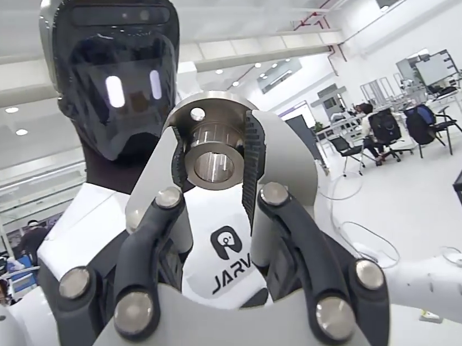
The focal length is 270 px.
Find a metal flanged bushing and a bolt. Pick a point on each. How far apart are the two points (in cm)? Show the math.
Metal flanged bushing: pixel (210, 120), depth ≈ 13.7 cm
Bolt: pixel (75, 283), depth ≈ 6.8 cm
Difference across the image ≈ 5.4 cm
Depth difference = 13.7 - 6.8 = 6.9 cm
Distance = sqrt(difference across the image^2 + depth difference^2) = sqrt(5.4^2 + 6.9^2) = 8.8 cm
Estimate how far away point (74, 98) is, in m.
0.304
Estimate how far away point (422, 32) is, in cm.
469.8
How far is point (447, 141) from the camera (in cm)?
335.0
